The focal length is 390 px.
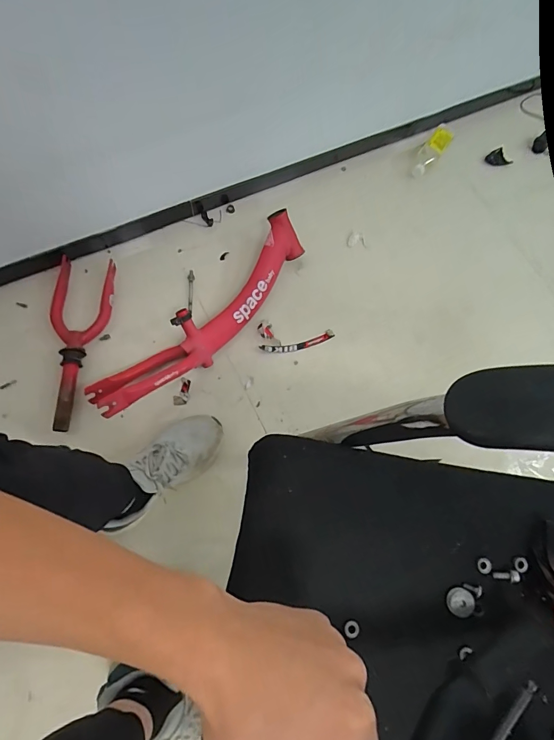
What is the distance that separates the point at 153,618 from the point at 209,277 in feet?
2.605

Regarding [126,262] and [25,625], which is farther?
[126,262]

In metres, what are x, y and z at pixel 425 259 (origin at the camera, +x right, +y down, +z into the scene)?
(0.374, -0.279, 0.992)

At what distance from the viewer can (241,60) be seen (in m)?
0.508

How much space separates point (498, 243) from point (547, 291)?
166mm

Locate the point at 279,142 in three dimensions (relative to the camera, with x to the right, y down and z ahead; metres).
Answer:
(0.005, -0.481, 0.835)

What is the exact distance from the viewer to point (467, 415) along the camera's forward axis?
0.732 feet

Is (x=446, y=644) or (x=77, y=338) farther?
(x=77, y=338)

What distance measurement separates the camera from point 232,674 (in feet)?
0.651

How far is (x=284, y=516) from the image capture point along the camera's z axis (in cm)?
34.0

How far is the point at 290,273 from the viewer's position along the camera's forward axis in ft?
2.997

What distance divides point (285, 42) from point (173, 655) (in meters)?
0.678

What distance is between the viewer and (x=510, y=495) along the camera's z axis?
0.370 metres

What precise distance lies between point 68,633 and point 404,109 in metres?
1.121

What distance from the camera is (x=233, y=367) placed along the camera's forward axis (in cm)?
83.8

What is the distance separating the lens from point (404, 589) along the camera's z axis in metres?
0.331

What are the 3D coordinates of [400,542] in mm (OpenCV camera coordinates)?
(106, 149, 340)

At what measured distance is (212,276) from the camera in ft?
3.005

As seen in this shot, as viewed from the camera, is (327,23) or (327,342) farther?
(327,342)

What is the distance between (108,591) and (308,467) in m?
0.187

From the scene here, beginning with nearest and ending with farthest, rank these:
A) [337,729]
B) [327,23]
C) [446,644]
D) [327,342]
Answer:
[337,729] → [446,644] → [327,23] → [327,342]

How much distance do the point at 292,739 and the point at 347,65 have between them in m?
0.885

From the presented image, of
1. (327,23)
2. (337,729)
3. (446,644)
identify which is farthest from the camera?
(327,23)
